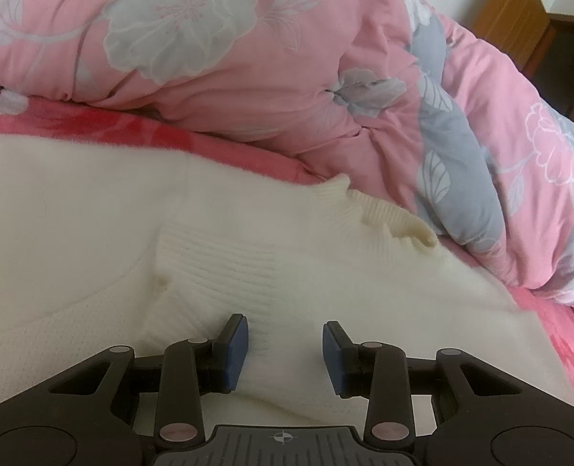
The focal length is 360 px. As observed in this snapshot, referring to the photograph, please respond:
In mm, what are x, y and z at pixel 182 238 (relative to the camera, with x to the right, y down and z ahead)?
(-52, 2, 170)

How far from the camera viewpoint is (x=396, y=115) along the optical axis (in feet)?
1.154

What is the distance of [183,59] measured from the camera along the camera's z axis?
0.212m

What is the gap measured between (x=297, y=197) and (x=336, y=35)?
0.139m

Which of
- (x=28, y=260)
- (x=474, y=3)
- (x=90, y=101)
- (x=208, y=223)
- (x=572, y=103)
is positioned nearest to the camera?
(x=28, y=260)

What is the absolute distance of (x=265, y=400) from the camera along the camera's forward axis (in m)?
0.125

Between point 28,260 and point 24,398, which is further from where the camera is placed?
point 28,260

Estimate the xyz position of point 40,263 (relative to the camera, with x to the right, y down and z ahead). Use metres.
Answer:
(-0.103, 0.012, 0.123)

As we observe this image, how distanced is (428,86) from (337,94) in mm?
98

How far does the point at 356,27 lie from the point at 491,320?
0.927 ft

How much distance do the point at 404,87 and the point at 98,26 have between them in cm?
28.3

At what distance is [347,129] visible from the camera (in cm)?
35.1

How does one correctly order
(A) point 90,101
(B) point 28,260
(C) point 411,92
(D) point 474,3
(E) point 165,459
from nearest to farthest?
(E) point 165,459
(B) point 28,260
(A) point 90,101
(C) point 411,92
(D) point 474,3

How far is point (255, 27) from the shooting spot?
0.711ft

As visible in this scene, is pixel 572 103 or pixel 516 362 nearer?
pixel 516 362

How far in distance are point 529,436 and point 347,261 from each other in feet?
0.636

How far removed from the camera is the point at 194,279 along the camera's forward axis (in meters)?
0.150

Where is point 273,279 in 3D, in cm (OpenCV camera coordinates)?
(-0.6, 2.3, 17.1)

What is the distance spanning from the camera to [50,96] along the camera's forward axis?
8.47 inches

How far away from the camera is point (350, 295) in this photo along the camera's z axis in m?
0.197

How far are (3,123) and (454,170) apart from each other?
0.416 meters

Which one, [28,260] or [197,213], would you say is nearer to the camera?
[28,260]

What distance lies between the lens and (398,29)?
0.290 meters
